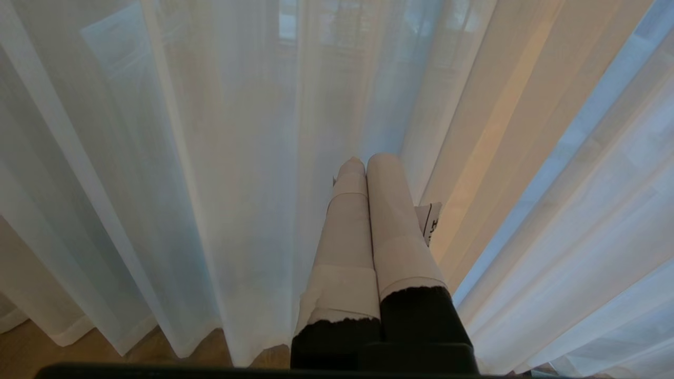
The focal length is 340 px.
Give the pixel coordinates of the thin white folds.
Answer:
(210,157)

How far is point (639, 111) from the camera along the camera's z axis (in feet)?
1.501

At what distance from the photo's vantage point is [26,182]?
63.8 cm

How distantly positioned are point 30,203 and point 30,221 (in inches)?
1.70

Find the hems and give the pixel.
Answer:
(131, 342)

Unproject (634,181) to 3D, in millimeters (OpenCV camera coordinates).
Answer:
(465, -15, 528)

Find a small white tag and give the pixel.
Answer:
(430, 220)

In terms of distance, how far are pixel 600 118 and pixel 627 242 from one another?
27.2 cm

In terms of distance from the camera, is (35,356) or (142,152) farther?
(35,356)

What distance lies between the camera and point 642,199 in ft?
1.785

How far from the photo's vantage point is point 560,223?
2.006ft

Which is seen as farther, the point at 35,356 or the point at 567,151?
the point at 35,356

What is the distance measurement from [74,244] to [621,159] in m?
1.077

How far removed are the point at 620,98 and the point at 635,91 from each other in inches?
0.65

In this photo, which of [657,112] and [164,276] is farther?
[164,276]

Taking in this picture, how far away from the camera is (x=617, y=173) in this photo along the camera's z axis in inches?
20.66

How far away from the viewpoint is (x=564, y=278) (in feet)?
2.308

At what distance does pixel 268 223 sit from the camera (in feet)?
2.285

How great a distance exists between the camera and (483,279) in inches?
30.31

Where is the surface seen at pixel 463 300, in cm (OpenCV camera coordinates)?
(31.8, 28.0, 86.3)
